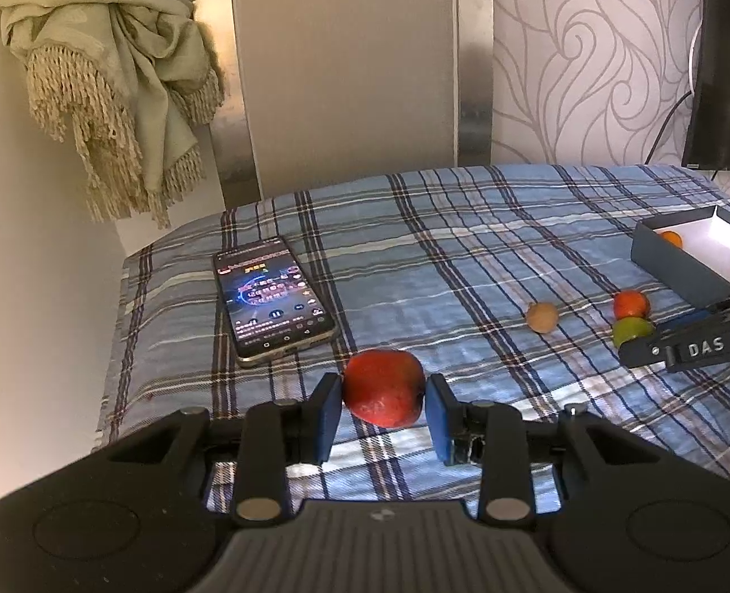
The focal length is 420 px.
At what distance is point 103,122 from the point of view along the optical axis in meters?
0.310

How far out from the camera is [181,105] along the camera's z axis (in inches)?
17.12

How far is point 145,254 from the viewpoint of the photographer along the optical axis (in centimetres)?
44.2

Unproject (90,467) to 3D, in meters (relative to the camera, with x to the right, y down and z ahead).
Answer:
(-0.054, 0.034, 0.065)

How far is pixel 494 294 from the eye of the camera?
33.9cm

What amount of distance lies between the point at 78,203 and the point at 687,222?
2.285ft

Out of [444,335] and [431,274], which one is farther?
[431,274]

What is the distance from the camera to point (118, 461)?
0.073 metres

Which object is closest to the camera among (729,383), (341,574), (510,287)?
(341,574)

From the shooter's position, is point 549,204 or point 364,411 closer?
point 364,411

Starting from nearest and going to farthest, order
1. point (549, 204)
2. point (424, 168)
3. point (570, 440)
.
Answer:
point (570, 440), point (549, 204), point (424, 168)

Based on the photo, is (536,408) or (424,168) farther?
(424,168)

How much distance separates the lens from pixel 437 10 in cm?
47.0

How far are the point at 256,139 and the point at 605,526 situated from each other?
575mm

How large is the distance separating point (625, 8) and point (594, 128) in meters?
0.255

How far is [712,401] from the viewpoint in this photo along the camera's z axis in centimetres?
21.2

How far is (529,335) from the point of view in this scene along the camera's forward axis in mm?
296

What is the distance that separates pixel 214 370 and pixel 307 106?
0.387 metres

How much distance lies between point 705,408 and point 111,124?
531 mm

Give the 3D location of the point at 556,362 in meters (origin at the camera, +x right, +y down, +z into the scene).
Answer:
(0.133, 0.047, 0.271)

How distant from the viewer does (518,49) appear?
56.1cm

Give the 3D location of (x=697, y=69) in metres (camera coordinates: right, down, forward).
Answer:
(0.633, -0.434, 0.527)

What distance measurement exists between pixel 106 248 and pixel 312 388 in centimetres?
35.6
